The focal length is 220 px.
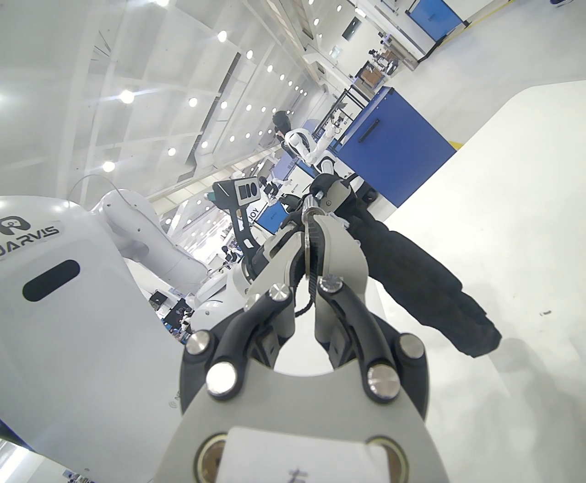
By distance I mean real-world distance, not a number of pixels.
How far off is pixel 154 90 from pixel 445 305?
4.632 metres

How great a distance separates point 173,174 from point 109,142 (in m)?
1.783

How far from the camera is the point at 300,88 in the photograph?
19.273ft

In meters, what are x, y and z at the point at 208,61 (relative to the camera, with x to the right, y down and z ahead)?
(-1.666, -3.116, 3.909)

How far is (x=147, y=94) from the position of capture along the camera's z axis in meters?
3.325

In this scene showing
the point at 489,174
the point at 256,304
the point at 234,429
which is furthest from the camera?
the point at 489,174

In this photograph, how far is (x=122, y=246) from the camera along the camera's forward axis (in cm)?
46.9

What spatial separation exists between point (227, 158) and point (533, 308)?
652.5 centimetres

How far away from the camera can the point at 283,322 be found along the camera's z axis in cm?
8.5

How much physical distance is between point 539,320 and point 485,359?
0.245 ft

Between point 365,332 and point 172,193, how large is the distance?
5.912 meters

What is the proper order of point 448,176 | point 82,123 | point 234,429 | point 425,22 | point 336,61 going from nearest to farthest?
1. point 234,429
2. point 448,176
3. point 82,123
4. point 425,22
5. point 336,61

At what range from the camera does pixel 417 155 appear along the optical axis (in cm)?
110.2

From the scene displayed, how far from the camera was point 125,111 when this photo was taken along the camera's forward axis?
10.412ft

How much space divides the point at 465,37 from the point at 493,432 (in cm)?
544.9

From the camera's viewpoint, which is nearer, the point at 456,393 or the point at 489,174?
the point at 456,393

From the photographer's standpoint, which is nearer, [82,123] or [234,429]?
[234,429]

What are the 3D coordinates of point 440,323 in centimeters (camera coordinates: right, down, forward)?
(14.0, 9.3, 21.3)

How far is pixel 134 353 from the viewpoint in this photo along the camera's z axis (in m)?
0.304

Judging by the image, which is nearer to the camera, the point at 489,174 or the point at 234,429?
the point at 234,429

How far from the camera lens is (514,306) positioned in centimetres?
26.5

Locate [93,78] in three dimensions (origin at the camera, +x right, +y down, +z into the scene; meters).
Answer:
(-2.636, -1.933, 2.523)

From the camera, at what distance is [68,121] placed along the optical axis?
2525 mm
